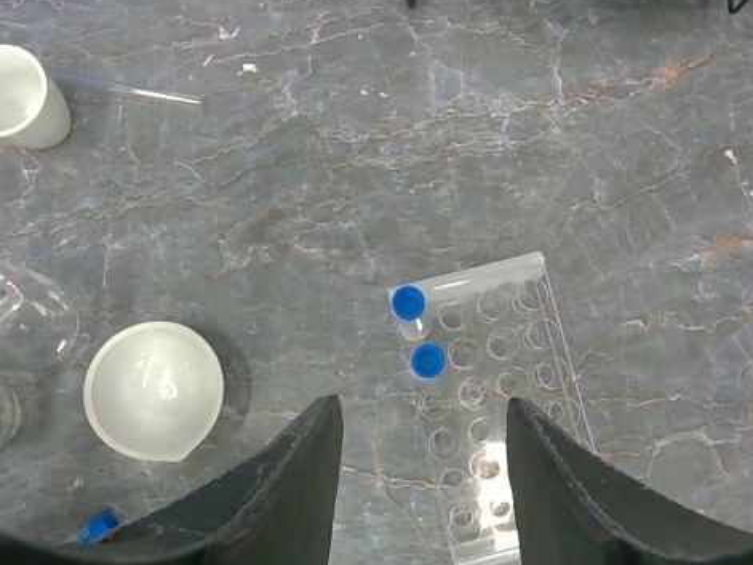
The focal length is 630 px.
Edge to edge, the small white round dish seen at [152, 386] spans 0.065 meters.
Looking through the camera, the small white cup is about 0.309 meters away.
